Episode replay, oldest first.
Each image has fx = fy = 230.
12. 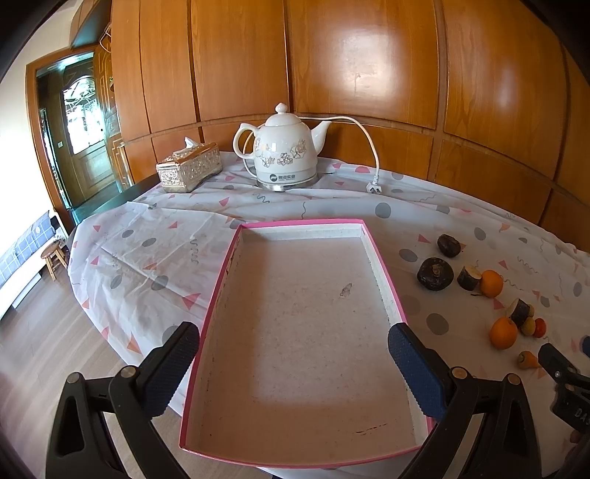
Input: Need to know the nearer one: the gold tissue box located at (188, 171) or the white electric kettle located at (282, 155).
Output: The white electric kettle.
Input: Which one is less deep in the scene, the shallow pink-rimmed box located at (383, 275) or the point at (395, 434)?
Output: The point at (395, 434).
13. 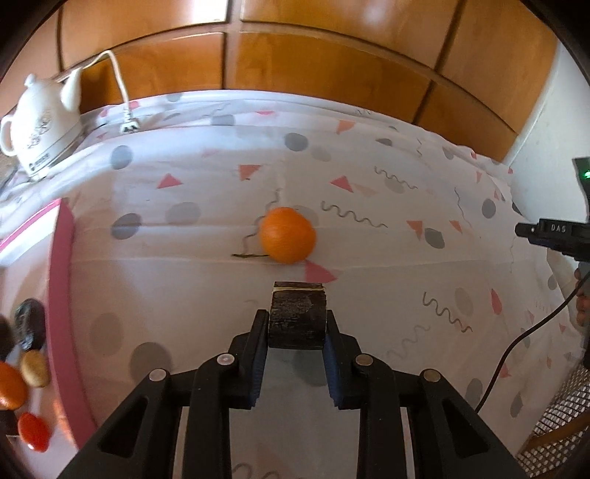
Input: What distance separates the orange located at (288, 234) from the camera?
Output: 0.144 metres.
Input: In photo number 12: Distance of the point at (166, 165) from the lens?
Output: 0.503 metres.
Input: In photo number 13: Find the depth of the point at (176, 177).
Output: 0.197 metres.
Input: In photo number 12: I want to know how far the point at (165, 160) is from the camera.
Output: 0.515 metres.
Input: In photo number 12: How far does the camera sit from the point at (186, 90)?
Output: 0.590 metres.
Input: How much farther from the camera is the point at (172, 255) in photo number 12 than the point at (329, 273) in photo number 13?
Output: 0.165 metres.
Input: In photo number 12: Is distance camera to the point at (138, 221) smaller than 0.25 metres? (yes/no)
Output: No.
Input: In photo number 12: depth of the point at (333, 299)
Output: 0.247 metres.
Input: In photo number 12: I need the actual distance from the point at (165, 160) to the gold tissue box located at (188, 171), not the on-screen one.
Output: 0.088 metres.
